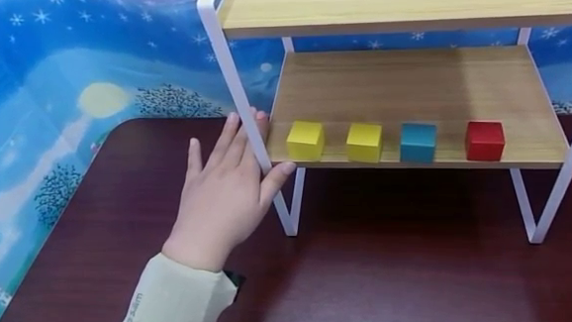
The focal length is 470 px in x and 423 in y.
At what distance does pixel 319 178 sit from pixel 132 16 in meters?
0.330

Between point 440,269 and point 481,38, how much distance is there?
0.305 meters

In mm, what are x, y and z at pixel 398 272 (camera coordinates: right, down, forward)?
(127, 139, 534)

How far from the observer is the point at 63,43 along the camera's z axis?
0.642 meters

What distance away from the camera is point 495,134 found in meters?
0.408

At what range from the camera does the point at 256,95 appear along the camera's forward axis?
2.170 ft

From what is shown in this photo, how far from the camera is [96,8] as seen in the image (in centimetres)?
58.2

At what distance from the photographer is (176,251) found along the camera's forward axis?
394mm

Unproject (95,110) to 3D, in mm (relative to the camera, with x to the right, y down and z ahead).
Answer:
(-297, -88, 733)

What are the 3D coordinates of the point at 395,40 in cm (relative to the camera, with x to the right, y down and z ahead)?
(13.7, -16.8, 56.4)

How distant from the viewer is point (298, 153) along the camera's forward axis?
0.450 metres

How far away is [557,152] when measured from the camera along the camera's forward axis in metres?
0.423

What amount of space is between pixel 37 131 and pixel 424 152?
0.490 meters

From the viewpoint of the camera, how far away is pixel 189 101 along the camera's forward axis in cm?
72.6

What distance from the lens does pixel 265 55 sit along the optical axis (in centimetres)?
62.8
